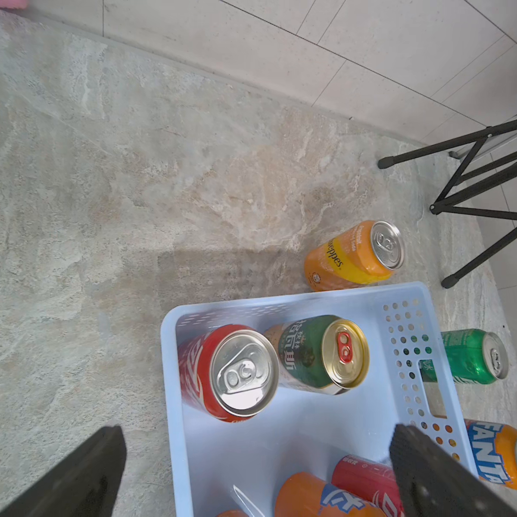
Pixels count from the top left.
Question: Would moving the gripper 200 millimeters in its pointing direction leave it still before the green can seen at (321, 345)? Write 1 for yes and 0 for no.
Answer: 0

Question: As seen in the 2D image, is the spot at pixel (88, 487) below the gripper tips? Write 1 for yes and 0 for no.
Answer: 1

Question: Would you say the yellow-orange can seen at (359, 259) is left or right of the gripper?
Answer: right

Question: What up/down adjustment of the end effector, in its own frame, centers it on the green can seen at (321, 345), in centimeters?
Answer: down: 6.8 centimeters

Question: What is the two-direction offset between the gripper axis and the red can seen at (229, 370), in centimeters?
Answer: left: 2.0 centimeters, down: 5.4 centimeters

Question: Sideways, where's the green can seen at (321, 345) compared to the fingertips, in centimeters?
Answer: right: 5.0 centimeters

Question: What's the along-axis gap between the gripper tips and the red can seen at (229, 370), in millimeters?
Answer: 81 millimeters

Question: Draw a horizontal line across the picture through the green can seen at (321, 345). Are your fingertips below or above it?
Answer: below

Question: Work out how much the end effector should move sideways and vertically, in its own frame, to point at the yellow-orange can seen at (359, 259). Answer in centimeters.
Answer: right: 10.5 centimeters, down: 3.9 centimeters

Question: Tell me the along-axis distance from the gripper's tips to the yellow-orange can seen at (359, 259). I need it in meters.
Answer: 0.214 meters

